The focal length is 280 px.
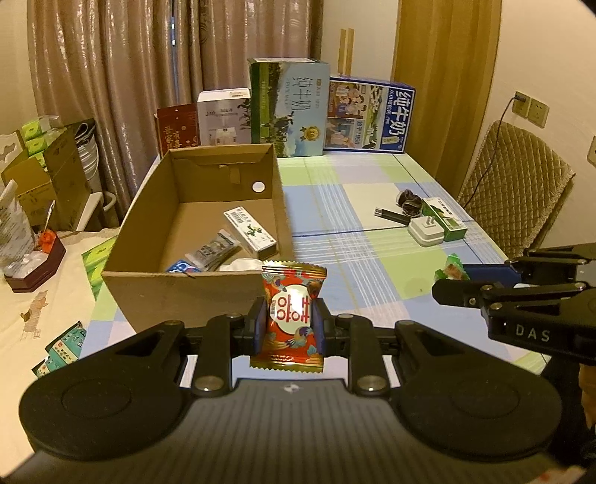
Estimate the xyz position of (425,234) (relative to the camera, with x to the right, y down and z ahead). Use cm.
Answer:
(25.8, -0.2, 49.2)

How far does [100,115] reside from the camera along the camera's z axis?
4.040ft

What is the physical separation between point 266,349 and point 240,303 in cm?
15.6

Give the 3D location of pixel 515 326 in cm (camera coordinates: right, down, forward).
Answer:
(11.0, 4.5, 9.8)

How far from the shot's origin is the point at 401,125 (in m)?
0.770

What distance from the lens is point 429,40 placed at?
67.4 centimetres

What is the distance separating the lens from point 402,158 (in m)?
0.813

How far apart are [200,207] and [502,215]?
1.025 m

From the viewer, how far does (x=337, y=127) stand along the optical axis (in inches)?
30.13

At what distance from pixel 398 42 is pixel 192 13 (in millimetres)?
1088

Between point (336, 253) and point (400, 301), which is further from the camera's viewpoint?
point (336, 253)

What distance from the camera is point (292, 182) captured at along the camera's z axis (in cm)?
66.0

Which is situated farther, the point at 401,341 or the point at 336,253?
the point at 336,253

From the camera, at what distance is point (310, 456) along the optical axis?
3.9 cm

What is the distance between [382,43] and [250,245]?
836 mm

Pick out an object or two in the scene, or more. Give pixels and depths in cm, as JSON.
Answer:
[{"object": "white plug adapter", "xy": [426, 232], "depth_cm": 49.5}, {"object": "cardboard box", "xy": [178, 294], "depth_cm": 26.9}, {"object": "green wrapper", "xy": [450, 269], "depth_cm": 19.0}, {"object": "green small box", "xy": [444, 218], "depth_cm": 52.5}, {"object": "white small carton", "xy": [249, 233], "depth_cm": 46.6}, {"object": "grey sachet", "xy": [212, 249], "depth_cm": 43.8}]

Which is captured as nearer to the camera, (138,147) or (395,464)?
(395,464)

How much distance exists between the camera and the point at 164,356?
0.070 metres
